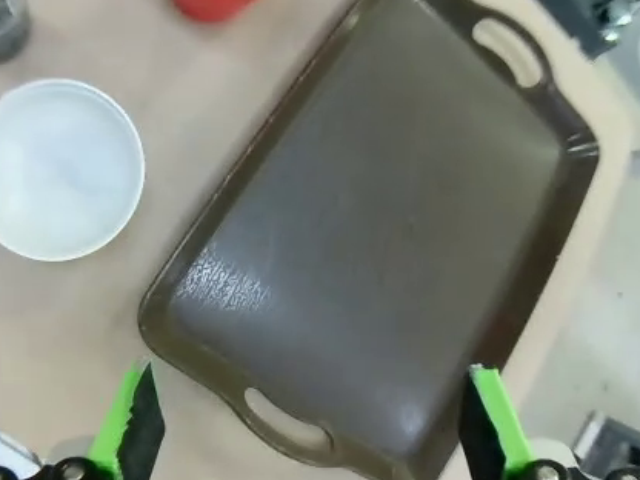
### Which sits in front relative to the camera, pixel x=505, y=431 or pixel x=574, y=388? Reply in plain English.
Pixel x=505, y=431, I think.

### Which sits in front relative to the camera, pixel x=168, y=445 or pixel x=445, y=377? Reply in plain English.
Pixel x=168, y=445, I think.

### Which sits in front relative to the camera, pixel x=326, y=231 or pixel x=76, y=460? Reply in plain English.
Pixel x=76, y=460, I think.

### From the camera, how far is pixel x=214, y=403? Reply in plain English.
It's about 39.8 centimetres away.

